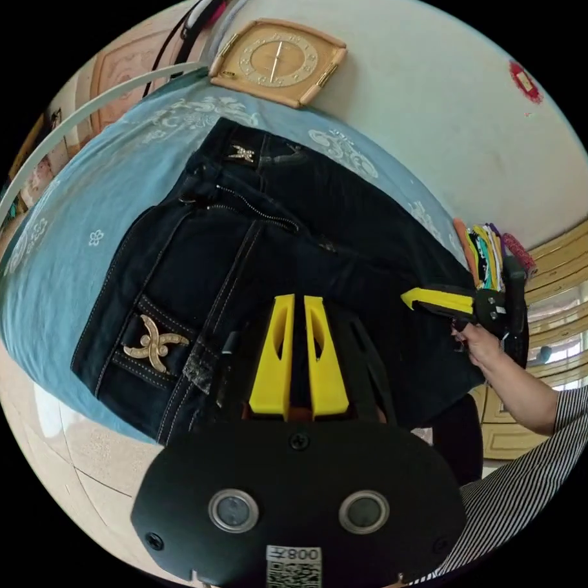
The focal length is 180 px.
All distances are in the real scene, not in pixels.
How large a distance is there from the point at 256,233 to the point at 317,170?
0.236 meters

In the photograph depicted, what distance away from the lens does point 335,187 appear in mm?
337

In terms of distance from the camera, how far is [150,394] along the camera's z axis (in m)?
0.120

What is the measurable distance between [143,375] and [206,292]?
104 mm

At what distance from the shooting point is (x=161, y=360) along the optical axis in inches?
5.29

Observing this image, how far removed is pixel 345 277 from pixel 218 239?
0.572 feet

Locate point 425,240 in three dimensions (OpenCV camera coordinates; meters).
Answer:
(0.412, -0.176, 0.473)

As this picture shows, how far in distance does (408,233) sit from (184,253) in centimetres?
49.4

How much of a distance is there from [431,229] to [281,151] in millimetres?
632

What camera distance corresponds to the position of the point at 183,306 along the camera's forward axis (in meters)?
0.162

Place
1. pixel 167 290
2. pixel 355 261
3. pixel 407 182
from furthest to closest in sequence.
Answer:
1. pixel 407 182
2. pixel 355 261
3. pixel 167 290

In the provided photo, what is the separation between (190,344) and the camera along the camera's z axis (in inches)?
6.00

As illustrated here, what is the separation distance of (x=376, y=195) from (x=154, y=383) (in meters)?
0.558

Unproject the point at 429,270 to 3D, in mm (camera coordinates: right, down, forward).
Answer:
(377, -72, 421)

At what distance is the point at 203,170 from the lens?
0.676 feet

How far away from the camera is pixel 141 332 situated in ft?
0.433

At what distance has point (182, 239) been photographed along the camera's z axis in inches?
6.99

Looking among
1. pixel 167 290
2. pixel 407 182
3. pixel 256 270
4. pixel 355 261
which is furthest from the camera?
pixel 407 182

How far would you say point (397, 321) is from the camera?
0.282m

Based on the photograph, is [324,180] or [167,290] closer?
[167,290]

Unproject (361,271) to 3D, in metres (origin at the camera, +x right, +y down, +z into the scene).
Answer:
(0.105, -0.036, 0.269)

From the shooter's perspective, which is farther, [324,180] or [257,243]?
[324,180]

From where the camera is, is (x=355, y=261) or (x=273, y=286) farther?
(x=355, y=261)
